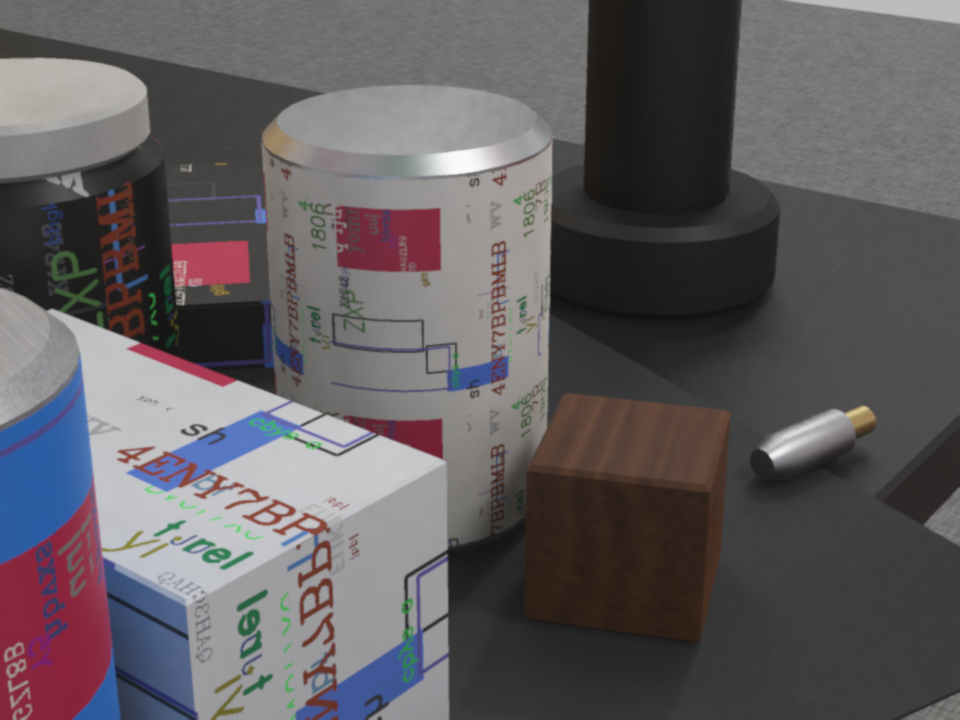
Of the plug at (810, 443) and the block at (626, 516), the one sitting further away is the plug.
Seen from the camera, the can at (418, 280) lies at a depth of 391 mm.
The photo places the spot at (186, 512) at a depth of 310 mm.
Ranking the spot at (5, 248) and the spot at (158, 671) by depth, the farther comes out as the spot at (5, 248).
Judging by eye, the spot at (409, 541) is 328 mm from the camera.
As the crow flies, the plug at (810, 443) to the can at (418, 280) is 138 mm.
